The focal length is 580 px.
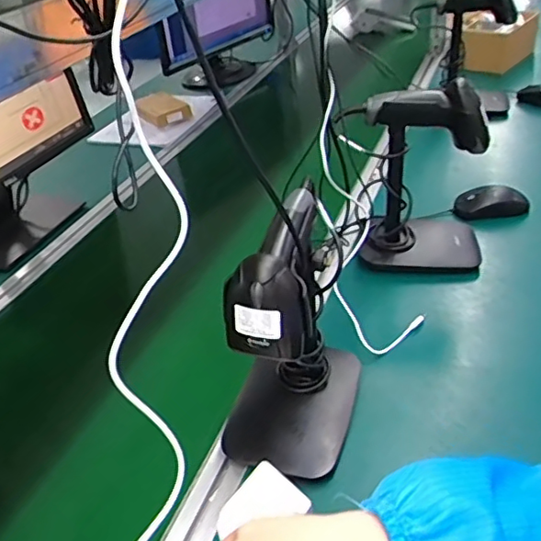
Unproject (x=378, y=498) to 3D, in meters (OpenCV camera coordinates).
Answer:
(0.066, 0.139, 0.355)

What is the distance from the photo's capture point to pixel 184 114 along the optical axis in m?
1.373

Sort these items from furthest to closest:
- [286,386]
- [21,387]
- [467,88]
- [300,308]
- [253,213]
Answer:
[253,213], [21,387], [467,88], [286,386], [300,308]

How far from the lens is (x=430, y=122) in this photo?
2.398ft

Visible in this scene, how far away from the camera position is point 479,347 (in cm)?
68.2

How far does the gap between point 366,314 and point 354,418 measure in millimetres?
163

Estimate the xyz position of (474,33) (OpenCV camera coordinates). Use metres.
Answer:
(0.477, -0.555, 1.355)

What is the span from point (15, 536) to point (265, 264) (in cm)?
73.9

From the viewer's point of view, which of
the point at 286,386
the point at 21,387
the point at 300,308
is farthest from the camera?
the point at 21,387

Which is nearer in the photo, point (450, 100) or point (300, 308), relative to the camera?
point (300, 308)

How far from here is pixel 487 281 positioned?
78.6 cm

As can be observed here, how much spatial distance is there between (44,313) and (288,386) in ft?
1.533

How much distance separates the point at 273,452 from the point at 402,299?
11.36 inches

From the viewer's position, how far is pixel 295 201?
53.0 cm

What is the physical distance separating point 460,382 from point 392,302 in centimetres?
14.3

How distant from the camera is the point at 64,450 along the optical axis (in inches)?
37.33

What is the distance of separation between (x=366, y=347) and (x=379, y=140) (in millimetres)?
274

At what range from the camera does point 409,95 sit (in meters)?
0.714

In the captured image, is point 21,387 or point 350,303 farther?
point 21,387

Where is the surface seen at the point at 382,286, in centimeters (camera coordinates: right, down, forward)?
(15.1, 2.1, 77.9)

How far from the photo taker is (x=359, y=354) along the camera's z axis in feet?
2.225

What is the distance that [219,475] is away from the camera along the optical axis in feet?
1.920

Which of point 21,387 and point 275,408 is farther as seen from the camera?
point 21,387
